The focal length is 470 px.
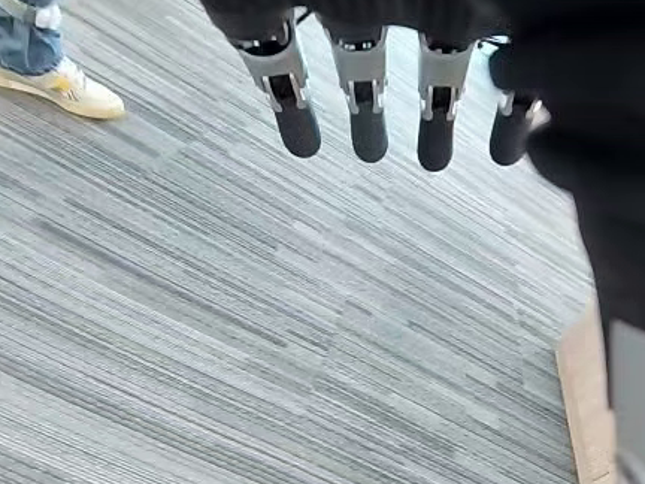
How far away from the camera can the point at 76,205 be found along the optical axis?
0.856 metres

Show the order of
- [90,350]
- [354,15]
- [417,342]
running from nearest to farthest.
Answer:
[354,15] → [90,350] → [417,342]

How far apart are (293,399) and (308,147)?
2.198 ft

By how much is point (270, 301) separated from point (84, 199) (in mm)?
360

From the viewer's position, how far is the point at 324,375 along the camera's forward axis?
83.4cm

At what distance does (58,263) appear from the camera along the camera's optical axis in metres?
0.778

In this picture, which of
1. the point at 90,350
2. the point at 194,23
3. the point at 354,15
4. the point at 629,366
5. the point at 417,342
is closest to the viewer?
the point at 629,366

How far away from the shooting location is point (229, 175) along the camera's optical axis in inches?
40.67

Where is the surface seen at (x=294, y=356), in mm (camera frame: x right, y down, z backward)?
(-47, 203, -831)

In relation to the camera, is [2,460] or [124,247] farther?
[124,247]

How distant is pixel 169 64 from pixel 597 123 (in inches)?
49.15

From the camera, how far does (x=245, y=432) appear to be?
721mm

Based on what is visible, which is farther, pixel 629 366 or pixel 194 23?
pixel 194 23

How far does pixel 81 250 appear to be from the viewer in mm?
806

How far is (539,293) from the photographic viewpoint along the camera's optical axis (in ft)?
4.053

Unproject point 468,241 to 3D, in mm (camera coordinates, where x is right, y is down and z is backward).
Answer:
(400, -2, -1242)

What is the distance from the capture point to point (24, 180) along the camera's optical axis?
840 mm

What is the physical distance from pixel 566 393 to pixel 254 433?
0.736m

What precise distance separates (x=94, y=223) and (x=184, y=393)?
0.335 meters

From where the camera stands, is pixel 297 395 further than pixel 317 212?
No

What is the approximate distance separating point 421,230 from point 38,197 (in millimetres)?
800

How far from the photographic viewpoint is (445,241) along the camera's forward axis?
120.0 centimetres

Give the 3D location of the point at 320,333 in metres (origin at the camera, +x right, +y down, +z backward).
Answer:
(-0.002, 0.174, -0.880)
